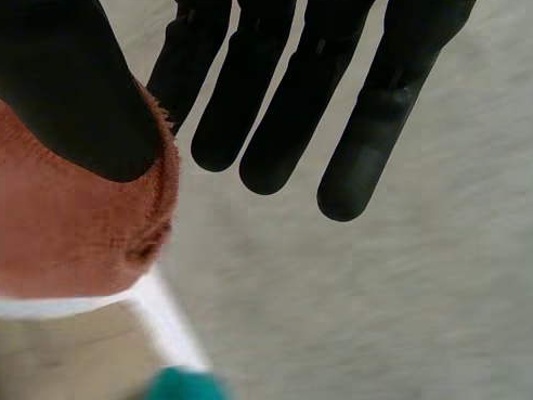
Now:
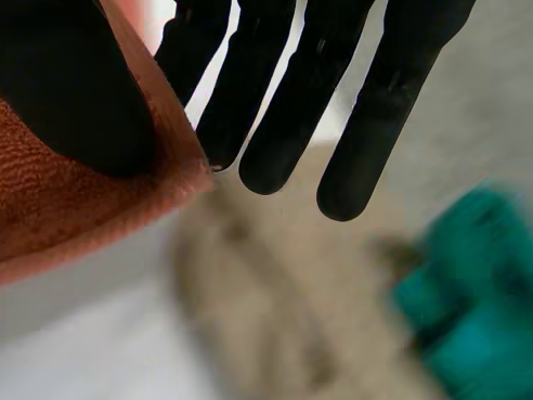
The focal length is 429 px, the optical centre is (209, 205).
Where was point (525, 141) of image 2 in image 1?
[279, 270]
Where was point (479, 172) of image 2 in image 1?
[254, 295]
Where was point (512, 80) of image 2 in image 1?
[263, 226]
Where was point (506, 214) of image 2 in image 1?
[185, 387]
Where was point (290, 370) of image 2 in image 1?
out of view
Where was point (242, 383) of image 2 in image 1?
out of view
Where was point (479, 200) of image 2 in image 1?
[171, 378]
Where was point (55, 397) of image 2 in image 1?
out of view
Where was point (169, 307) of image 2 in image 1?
out of view
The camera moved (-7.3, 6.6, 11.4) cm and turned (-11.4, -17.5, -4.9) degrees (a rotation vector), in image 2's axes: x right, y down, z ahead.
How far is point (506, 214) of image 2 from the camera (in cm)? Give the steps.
Same point in image 1: (185, 387)
Lens distortion: small
Corrected for the turn = (185, 387) rotated by (11.4, 17.5, 4.9) degrees = (304, 299)
Shift in x = 304 - 506 = -202 px
Pixels from centre = 304 - 209 = 95 px
Depth = (focal length * move right - pixels from centre * move ahead) / shift = (429 * (-7.3) - 95 * 11.4) / (-202) = (-3131.7 - 1083) / (-202) = -4214.7 / (-202) = 20.9 cm
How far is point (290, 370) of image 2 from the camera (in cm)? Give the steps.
Same point in image 1: out of view, so can't triangulate
Depth ~ 21.0 cm
